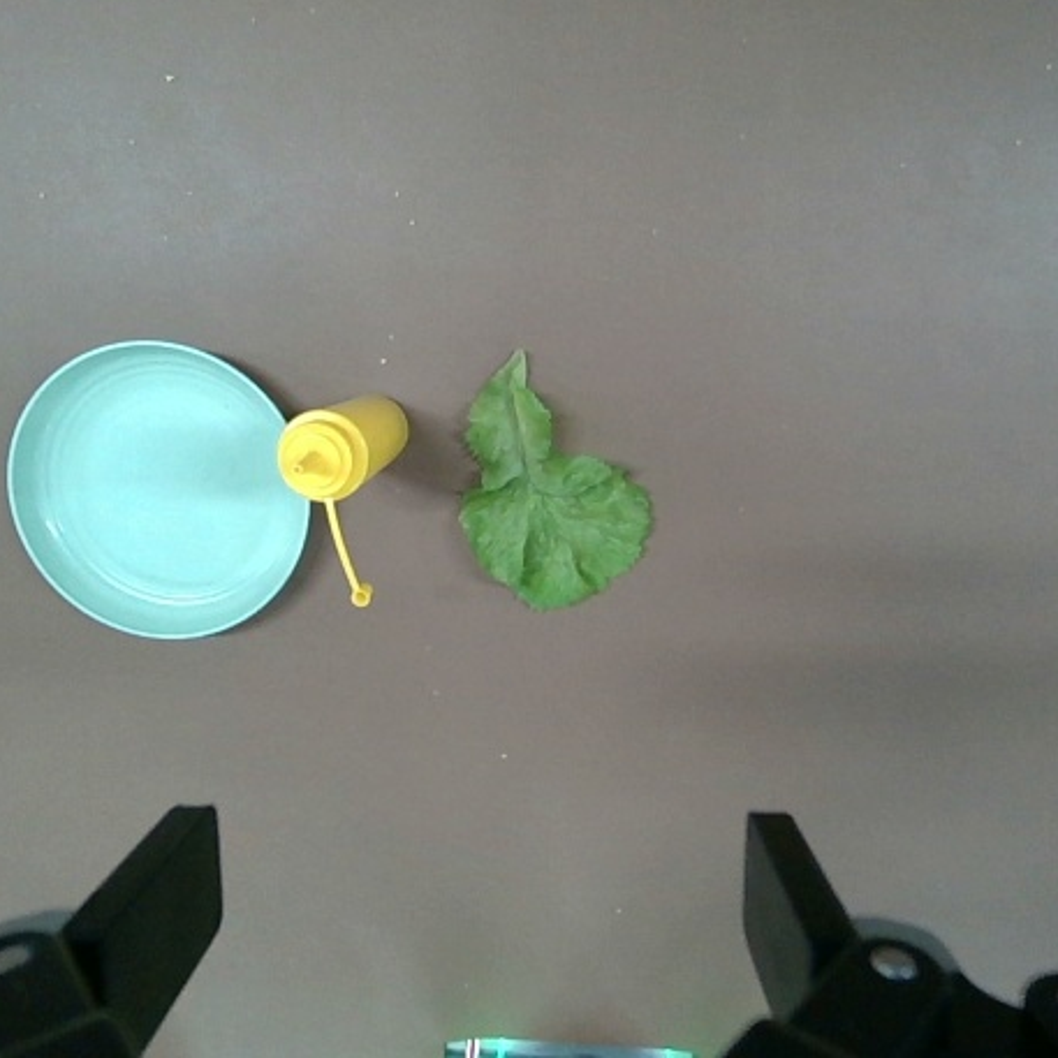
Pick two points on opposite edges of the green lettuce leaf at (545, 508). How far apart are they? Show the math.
Real size ≈ 14.2 cm
Edges: (470, 423), (609, 581)
Size in pixels = √((609 - 470)² + (581 - 423)²) = 210 px
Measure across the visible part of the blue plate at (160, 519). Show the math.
Real size ≈ 19.8 cm
Edges: (110, 345), (199, 635)
Size in pixels = √((199 - 110)² + (635 - 345)²) = 303 px
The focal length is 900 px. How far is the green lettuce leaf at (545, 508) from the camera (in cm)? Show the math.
Distance from the camera = focal length × real size / size in pixels = 900 × 14.2 / 210 = 60.9 cm
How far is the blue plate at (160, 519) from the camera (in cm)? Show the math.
Distance from the camera = focal length × real size / size in pixels = 900 × 19.8 / 303 = 58.8 cm
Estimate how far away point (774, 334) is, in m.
0.583
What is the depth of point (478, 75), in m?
0.552
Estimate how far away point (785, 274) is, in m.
0.575
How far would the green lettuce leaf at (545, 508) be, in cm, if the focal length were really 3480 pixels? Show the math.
Distance from the camera = focal length × real size / size in pixels = 3480 × 14.2 / 210 = 235.3 cm
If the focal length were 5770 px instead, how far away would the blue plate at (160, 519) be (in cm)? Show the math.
Distance from the camera = focal length × real size / size in pixels = 5770 × 19.8 / 303 = 377.0 cm
